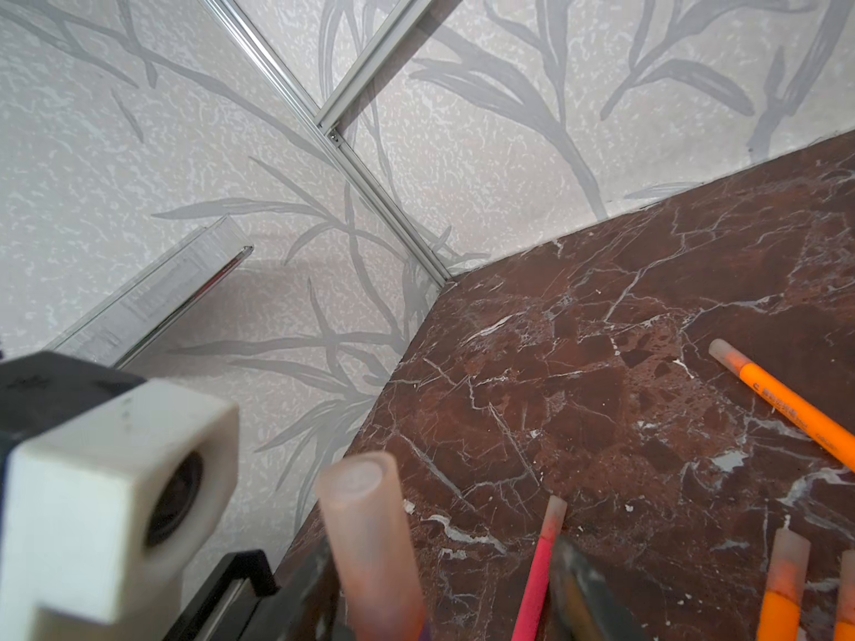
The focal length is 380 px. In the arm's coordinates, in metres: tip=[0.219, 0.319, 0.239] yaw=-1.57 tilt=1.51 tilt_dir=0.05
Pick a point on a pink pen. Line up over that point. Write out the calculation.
Pink pen: pixel (529, 625)
Where the gripper would land: below the image
Error right in the image ≈ -0.091 m
Error up in the image ≈ 0.081 m
Image right, in the arm's axes = (cos(yaw), sin(yaw)) = (cos(-1.57), sin(-1.57)) = (0.001, -1.000)
Image up, in the arm's axes = (-sin(yaw), cos(yaw)) = (1.000, 0.001)
Move = error right × image right + error up × image up = -0.091 × (0.001, -1.000) + 0.081 × (1.000, 0.001) = (0.081, 0.091) m
Target = tip + move = (0.219, 0.319) + (0.081, 0.091) = (0.300, 0.410) m
Length of the move = √(0.081² + 0.091²) = 0.122 m
Lined up before the move (within 0.02 m)? 0.122 ≥ 0.02, so no
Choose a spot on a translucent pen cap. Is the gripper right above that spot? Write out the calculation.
Translucent pen cap: pixel (786, 578)
Where the gripper would land: below the image
Error right in the image ≈ 0.071 m
Error up in the image ≈ 0.058 m
Image right, in the arm's axes = (cos(yaw), sin(yaw)) = (cos(-1.57), sin(-1.57)) = (0.001, -1.000)
Image up, in the arm's axes = (-sin(yaw), cos(yaw)) = (1.000, 0.001)
Move = error right × image right + error up × image up = 0.071 × (0.001, -1.000) + 0.058 × (1.000, 0.001) = (0.058, -0.071) m
Target = tip + move = (0.219, 0.319) + (0.058, -0.071) = (0.277, 0.248) m
Length of the move = √(0.058² + (-0.071)²) = 0.092 m
Lined up (within 0.02 m)? 0.092 ≥ 0.02, so no
